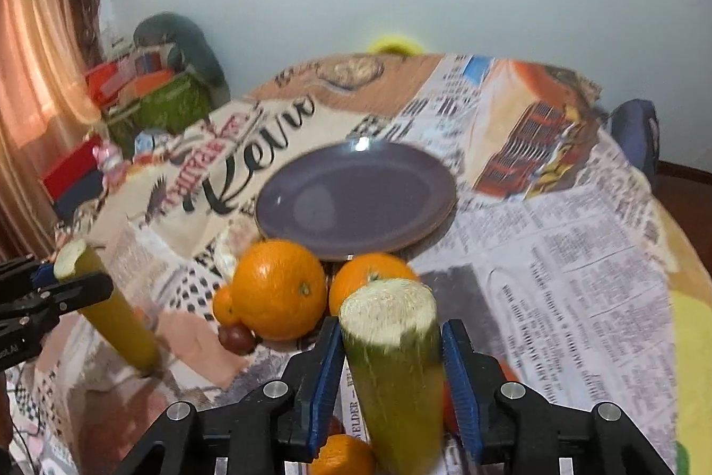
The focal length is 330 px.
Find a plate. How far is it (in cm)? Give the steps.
Location: (345, 200)
Edge pixels: (255, 216), (454, 180)
Apparent size = √((454 − 255)² + (216 − 180)²) = 202 px
Physical size ≈ 19.3 cm
Depth = focal length × physical size / apparent size = 330 × 19.3 / 202 = 31.5 cm
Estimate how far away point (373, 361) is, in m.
0.103
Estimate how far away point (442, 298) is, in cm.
23.6
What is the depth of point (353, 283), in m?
0.199
